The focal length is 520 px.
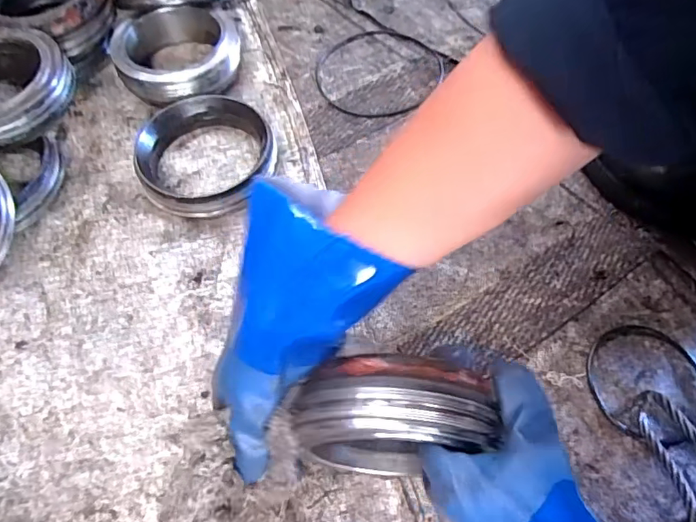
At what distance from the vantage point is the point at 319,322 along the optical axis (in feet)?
1.09

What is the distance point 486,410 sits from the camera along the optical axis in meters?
0.34

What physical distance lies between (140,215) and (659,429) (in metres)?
0.56

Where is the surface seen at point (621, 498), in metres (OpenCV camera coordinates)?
(0.229, 0.199, 0.439)

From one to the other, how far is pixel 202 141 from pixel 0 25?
26.3cm

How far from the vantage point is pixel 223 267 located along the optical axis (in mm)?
545

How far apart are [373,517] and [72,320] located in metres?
0.34

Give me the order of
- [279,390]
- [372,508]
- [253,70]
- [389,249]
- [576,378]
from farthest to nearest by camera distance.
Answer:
[253,70] > [576,378] > [372,508] > [279,390] > [389,249]

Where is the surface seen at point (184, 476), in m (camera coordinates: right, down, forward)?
(-0.116, 0.153, 0.371)

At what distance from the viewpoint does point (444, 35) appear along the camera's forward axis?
2.390ft

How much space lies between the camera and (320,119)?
651 mm

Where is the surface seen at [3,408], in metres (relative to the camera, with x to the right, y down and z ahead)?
(-0.309, 0.133, 0.469)

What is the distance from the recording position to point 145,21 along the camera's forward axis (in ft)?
2.23

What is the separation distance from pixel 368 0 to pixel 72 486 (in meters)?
0.71

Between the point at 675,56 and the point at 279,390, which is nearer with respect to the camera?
the point at 675,56

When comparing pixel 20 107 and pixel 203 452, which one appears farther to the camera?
pixel 20 107

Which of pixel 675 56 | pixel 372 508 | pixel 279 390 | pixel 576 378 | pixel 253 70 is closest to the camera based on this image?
pixel 675 56

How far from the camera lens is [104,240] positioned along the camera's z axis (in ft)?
1.83

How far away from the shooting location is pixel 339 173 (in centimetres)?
61.1

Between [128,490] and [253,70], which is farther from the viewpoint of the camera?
[253,70]

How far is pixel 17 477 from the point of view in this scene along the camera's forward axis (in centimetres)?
44.3

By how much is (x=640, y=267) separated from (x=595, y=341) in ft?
0.35

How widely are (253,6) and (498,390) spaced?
0.64 metres
